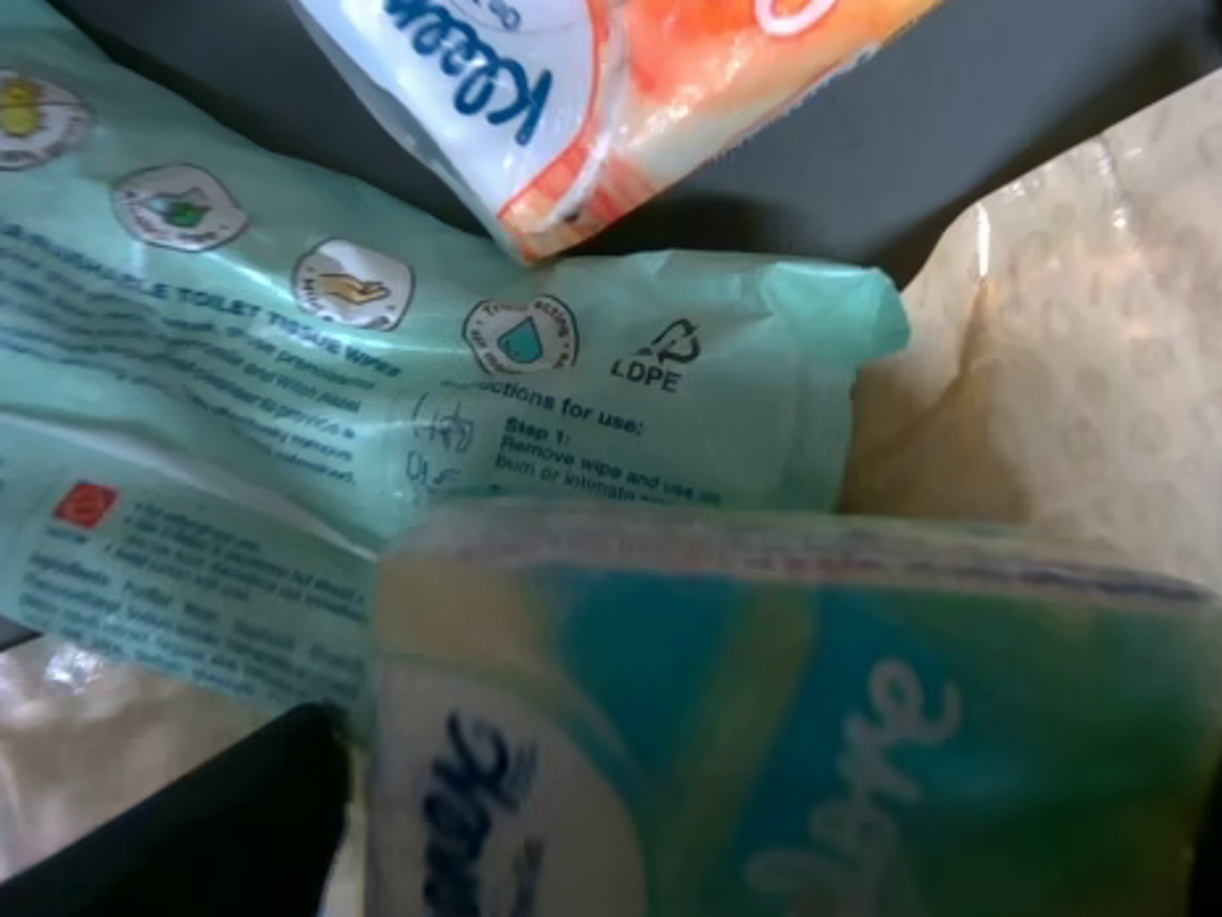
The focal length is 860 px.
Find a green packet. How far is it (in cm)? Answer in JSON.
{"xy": [198, 359], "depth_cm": 9.3}
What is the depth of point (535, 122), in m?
0.09
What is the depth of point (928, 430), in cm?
10.9
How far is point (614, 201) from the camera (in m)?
0.10
